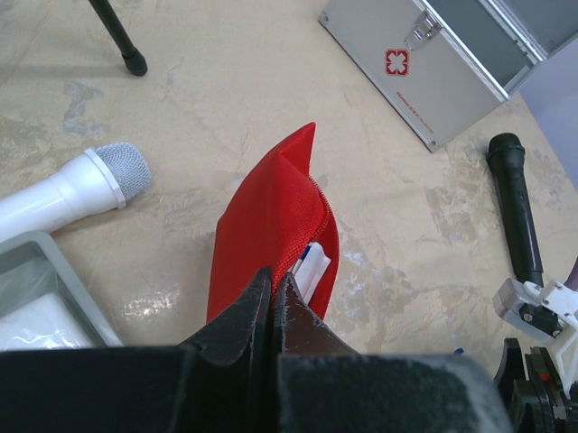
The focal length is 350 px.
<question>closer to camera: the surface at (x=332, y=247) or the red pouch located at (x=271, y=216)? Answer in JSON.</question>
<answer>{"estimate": "red pouch located at (x=271, y=216)"}</answer>
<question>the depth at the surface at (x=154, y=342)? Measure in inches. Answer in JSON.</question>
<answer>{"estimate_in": 10.4}</answer>
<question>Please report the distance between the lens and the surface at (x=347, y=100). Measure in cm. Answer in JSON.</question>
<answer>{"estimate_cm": 45.8}</answer>
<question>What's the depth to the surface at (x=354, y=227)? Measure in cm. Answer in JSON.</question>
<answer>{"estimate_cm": 38.5}</answer>
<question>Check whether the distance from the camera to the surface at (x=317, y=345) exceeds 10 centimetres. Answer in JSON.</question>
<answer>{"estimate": false}</answer>
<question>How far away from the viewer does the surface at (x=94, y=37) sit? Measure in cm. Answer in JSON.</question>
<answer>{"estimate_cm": 33.7}</answer>
